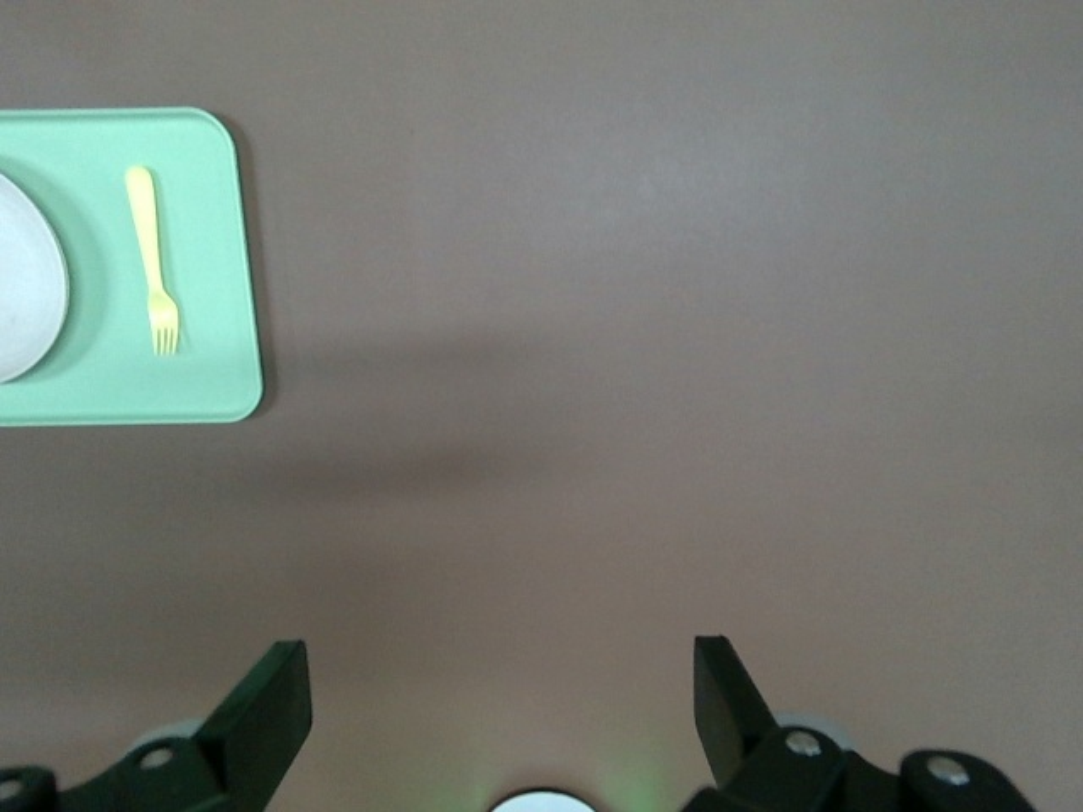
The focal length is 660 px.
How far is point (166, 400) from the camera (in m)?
0.59
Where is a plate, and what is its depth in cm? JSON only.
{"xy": [31, 257], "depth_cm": 56.3}
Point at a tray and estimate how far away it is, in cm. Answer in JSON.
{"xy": [104, 373], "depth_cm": 58.9}
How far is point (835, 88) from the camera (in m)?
0.53
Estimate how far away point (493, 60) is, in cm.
52.5
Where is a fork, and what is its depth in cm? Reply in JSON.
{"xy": [163, 312], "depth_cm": 57.3}
